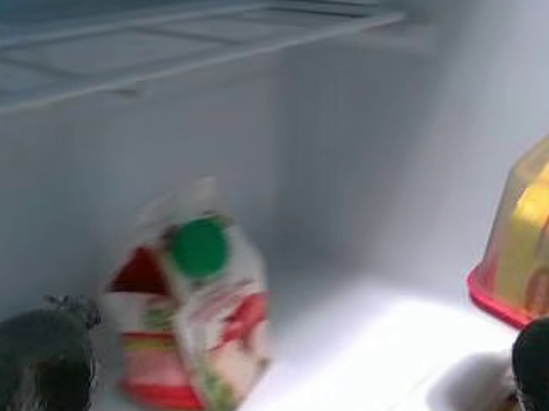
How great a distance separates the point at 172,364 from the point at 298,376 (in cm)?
8.6

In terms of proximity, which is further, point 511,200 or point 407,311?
point 407,311

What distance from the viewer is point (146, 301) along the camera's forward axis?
320 mm

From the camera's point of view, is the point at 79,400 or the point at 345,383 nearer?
the point at 79,400

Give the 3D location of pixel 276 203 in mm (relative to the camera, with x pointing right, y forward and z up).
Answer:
(1, 495, 0)

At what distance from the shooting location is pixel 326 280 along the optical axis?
472 mm

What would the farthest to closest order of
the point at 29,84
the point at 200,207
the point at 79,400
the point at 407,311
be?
the point at 407,311, the point at 200,207, the point at 29,84, the point at 79,400

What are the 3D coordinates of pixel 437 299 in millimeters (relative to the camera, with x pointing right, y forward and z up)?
(105, 443, -61)

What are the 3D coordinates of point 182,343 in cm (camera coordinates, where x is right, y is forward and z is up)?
(-4.5, 33.1, -6.8)

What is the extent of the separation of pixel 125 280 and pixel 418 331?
0.195 m

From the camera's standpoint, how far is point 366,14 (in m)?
0.405

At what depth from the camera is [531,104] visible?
37.2 centimetres

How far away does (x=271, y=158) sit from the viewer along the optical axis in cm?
48.3

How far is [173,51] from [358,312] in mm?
211

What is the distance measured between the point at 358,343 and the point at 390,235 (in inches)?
2.97

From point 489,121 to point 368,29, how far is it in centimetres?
8.8

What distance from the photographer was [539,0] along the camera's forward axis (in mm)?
353

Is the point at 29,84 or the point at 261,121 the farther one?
the point at 261,121

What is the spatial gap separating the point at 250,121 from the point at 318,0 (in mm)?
93

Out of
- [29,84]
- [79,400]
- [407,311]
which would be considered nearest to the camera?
[79,400]

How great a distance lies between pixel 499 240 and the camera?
0.985 feet

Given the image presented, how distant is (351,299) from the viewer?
454mm

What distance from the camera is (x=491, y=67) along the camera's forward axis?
378mm
